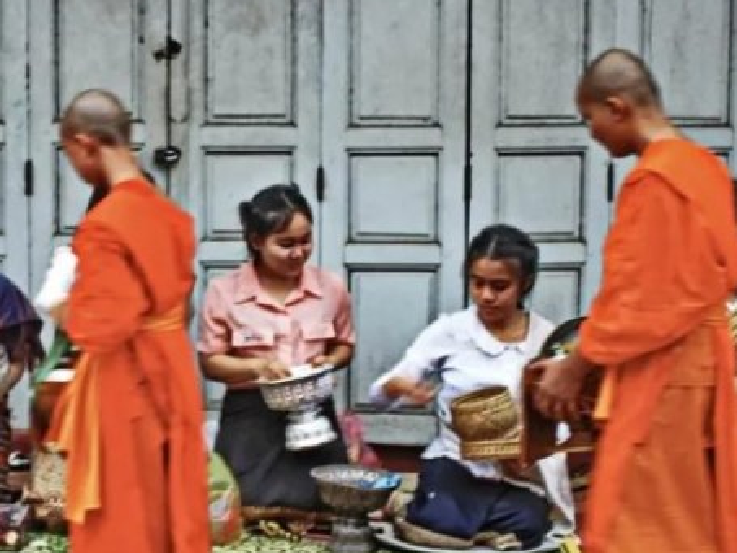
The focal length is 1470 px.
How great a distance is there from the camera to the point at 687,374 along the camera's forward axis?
403 cm

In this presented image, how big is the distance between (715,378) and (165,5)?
3.26 m

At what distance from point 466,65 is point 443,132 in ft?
0.98

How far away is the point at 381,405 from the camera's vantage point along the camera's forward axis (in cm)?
617

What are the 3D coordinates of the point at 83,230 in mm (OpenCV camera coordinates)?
(-801, -130, 4120)

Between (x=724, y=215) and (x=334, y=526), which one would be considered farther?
(x=334, y=526)

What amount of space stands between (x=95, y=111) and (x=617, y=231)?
1.52m

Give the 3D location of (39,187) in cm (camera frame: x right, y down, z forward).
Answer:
(-144, -39, 642)

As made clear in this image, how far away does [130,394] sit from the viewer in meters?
4.22

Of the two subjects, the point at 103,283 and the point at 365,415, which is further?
the point at 365,415

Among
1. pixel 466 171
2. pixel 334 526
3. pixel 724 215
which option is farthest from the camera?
pixel 466 171

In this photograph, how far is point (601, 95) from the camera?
408cm

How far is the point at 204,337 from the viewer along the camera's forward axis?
5.51 metres

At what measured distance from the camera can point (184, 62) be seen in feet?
20.9

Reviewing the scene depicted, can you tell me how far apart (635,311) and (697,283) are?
18 centimetres

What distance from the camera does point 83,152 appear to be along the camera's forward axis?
168 inches

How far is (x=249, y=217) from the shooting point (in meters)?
5.36

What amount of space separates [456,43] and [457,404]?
1840mm

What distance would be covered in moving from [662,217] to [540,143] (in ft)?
7.93

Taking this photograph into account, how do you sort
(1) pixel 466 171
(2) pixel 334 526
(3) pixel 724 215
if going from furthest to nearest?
(1) pixel 466 171
(2) pixel 334 526
(3) pixel 724 215

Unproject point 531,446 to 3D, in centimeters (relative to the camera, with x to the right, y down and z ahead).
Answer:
(51, 53, 457)

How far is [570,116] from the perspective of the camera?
6287mm

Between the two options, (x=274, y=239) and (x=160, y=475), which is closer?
(x=160, y=475)
